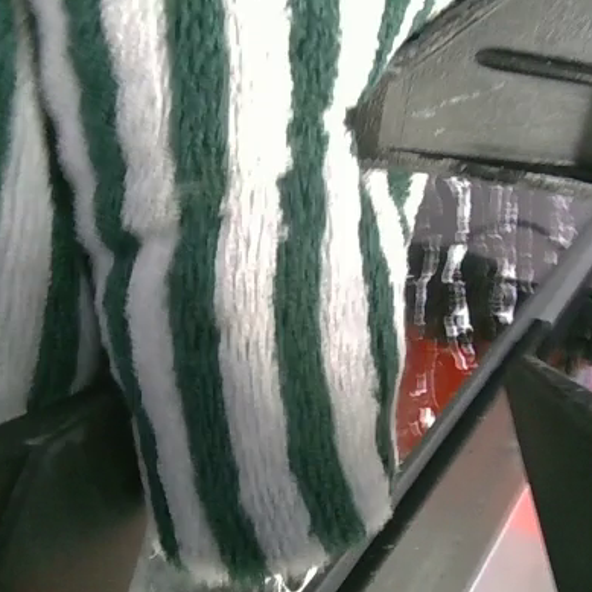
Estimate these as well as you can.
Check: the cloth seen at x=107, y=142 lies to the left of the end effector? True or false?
true
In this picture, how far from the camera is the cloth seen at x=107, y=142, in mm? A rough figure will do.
Roughly 85 millimetres from the viewpoint.
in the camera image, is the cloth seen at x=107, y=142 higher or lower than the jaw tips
In the camera image, the cloth seen at x=107, y=142 appears higher than the jaw tips.
